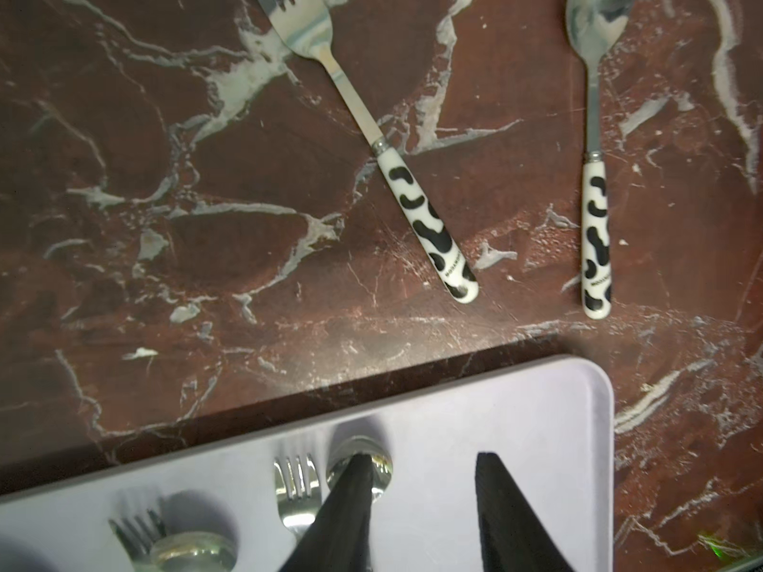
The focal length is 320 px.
Would pulling the fork near column 301, row 20 toward the spoon near column 597, row 18 mean dragging it to the right in the image?
1: yes 2: no
Answer:
1
A hand sweeping in sideways from the right side of the frame would come level with which one first, the spoon near column 597, row 18 or the fork near column 301, row 20?
1: the spoon 2: the fork
Answer:
1
